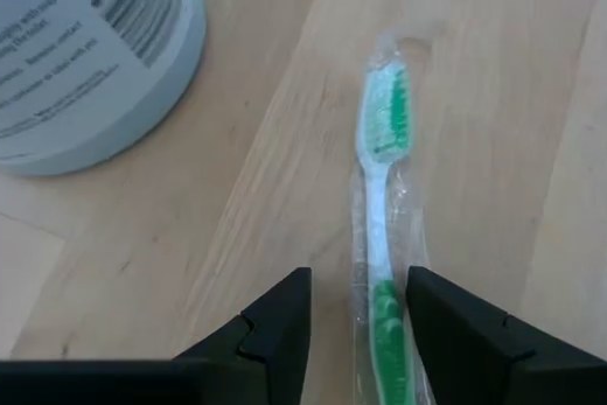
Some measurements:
A caption banner slides in from one edge of the photo. From which edge, bottom or top, must it come to cover the green brush at pixel (381,222) before the white canister at pixel (63,70)?
Answer:
bottom
If the gripper were lined up over the green toothbrush at pixel (383,198) but meant to reach the white canister at pixel (63,70), which way should it shift in the image, left or right?
Answer:
left
In a coordinate system for this image where y increases upward, would the white canister at pixel (63,70) get a lower y value than the green brush at pixel (381,222)?
Answer:
no
Turn this picture upside down. Is the white canister at pixel (63,70) then on the right or left of the green toothbrush at pixel (383,198)?
Answer:
right
